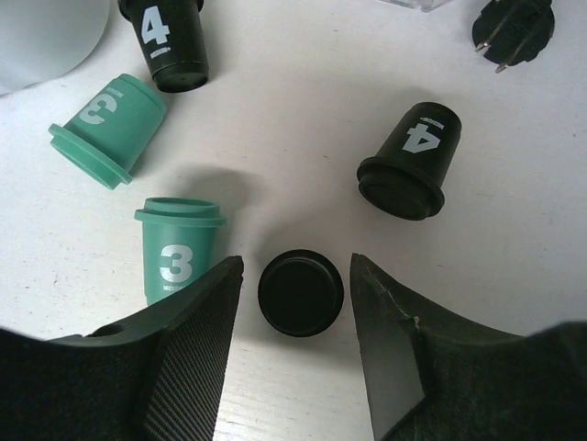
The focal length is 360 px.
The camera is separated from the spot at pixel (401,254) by 0.162 m.
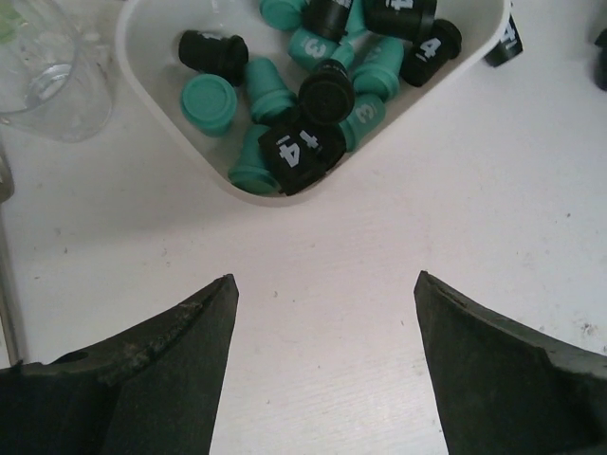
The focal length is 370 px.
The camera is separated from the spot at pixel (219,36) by 0.253 m.
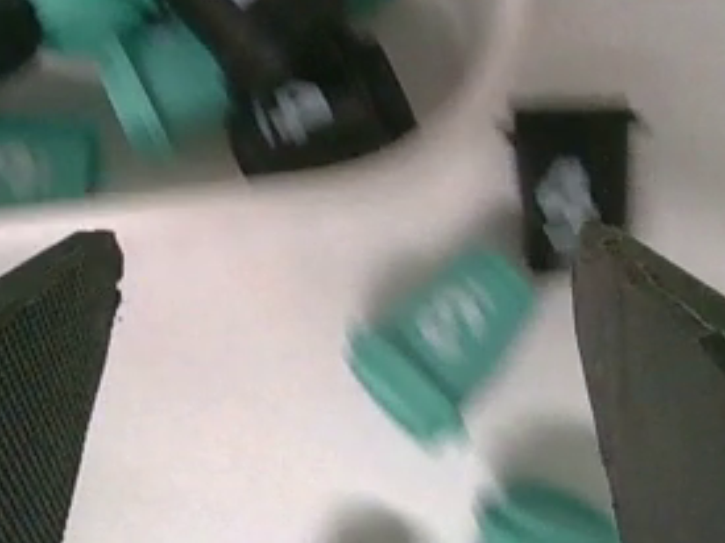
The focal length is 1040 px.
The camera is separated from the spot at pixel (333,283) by 0.278 m.
